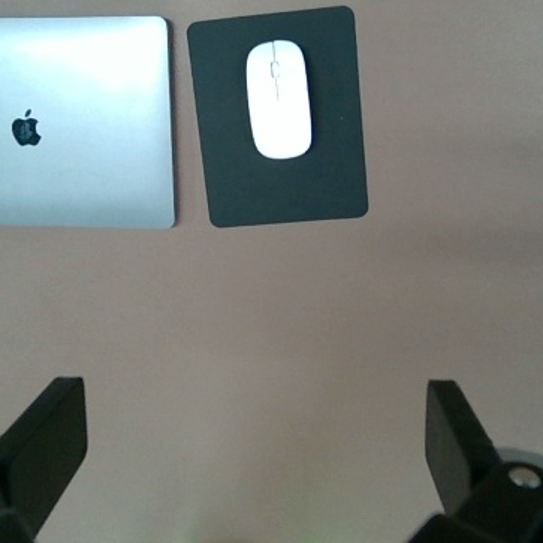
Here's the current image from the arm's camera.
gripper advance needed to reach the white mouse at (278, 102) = 16 inches
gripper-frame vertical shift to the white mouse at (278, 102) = up: 4 inches
